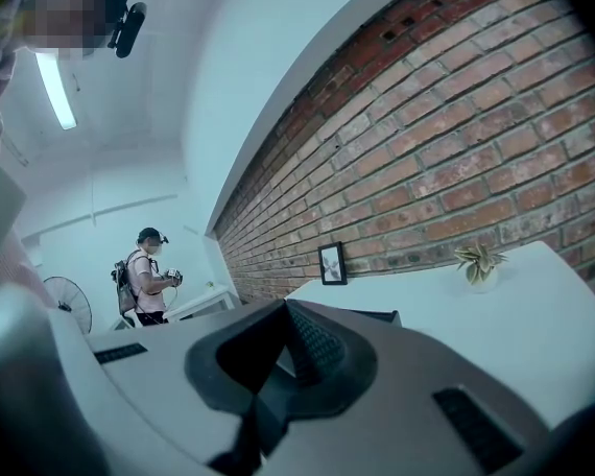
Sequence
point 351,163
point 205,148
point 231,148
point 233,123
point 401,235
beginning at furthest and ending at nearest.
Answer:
point 205,148
point 231,148
point 233,123
point 351,163
point 401,235

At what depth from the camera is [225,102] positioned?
0.596m

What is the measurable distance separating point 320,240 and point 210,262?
6.007 feet

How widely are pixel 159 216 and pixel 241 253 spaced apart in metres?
1.428

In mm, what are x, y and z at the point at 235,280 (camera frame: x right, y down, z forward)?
(-765, 534, 1855)

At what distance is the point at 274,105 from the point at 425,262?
2.267 ft

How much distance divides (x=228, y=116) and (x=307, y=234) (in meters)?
0.711

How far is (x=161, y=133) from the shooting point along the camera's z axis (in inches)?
63.30

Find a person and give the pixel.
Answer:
[150,274]

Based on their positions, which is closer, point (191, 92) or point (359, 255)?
point (359, 255)

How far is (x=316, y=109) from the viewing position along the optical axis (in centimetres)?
44.5

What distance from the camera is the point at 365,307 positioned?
363mm

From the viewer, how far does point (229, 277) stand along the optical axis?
78.82 inches

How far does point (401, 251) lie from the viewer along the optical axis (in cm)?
41.2

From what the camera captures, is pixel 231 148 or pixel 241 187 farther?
pixel 241 187

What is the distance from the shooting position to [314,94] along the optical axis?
1.390 feet

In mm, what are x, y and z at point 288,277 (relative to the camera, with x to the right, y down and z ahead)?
(-50, 224, 891)

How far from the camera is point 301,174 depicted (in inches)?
23.59
